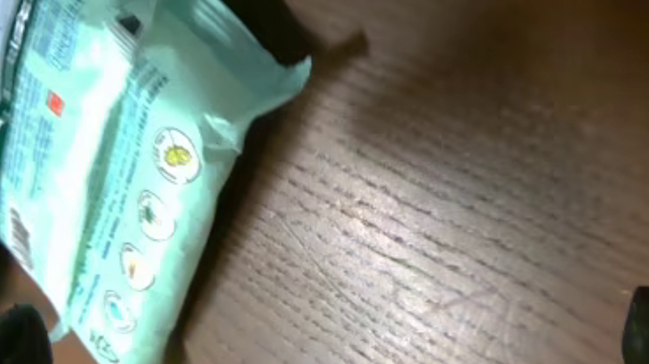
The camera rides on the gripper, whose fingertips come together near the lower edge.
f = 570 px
* **estimated depth of the package at (150, 80) (centimeters):** 12.3
* **hand lateral shift for the package at (150, 80) (centimeters):** left: 3.8
* **Cam-frame TCP up/down to face the package at (150, 80):** up
